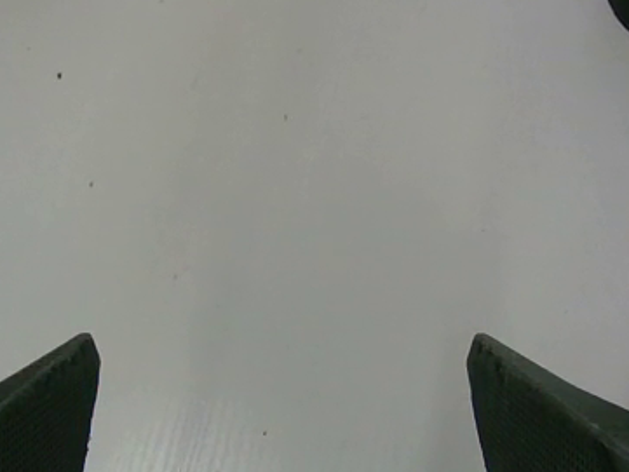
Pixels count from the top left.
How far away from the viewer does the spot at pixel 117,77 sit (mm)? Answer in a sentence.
The estimated depth of the spot at pixel 117,77 from the camera is 421 millimeters.

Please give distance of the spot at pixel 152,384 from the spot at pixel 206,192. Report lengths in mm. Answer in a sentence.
The actual distance between the spot at pixel 152,384 and the spot at pixel 206,192 is close to 109 millimeters.

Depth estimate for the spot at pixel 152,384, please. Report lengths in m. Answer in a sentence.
The range from the camera to the spot at pixel 152,384 is 0.334 meters.

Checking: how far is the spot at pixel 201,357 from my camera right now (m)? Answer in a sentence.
The estimated depth of the spot at pixel 201,357 from the camera is 0.337 meters.

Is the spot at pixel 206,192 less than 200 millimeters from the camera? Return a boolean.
False

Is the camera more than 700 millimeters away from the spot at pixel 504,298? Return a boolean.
False

